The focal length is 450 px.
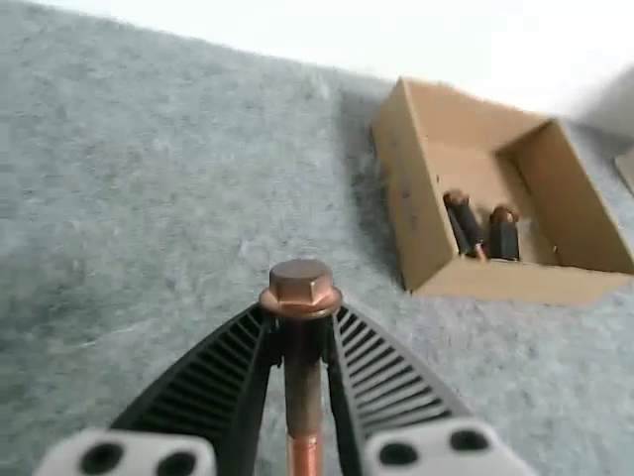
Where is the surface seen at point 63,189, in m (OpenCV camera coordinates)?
(-0.134, -0.024, 0.237)

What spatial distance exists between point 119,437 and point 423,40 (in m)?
0.382

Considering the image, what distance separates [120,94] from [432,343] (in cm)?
24.9

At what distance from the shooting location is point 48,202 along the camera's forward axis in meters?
0.230

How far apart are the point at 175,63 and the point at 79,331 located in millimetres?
205

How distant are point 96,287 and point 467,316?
21.5cm

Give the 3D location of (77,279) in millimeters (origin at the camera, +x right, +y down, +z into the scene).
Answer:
(-115, 21, 214)

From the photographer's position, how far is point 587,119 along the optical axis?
0.490m

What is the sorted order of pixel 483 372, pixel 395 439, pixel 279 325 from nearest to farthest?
pixel 395 439 < pixel 279 325 < pixel 483 372

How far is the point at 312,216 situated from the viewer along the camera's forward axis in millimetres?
288

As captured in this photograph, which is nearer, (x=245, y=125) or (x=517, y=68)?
(x=245, y=125)

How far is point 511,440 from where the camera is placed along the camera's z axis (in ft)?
0.814

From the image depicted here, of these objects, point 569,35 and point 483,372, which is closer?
point 483,372

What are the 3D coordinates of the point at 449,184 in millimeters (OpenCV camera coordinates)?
(104, -40, 355)

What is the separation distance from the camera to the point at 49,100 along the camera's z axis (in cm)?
26.6

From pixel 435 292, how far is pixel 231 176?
0.148 metres

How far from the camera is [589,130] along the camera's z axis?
0.498m

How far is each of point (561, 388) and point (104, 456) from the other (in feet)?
0.937

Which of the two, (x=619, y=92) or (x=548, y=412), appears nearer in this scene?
(x=548, y=412)

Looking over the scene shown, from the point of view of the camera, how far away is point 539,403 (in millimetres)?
269

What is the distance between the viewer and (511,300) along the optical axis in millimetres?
307

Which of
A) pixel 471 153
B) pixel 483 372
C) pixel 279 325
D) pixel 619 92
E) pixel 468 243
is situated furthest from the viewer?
pixel 619 92

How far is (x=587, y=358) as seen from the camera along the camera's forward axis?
11.98 inches
